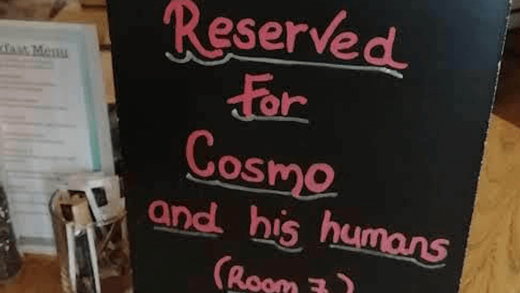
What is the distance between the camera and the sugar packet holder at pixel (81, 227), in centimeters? About 88.1 centimeters from the camera.
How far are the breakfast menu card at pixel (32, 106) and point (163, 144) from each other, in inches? Around 6.3 inches, point to point.
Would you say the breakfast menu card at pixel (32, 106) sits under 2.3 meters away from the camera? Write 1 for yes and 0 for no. 1
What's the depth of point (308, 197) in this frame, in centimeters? That's 80.8 centimeters.
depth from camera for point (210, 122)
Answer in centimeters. 79.3 centimeters from the camera.
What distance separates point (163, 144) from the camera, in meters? Depth: 0.806 meters.
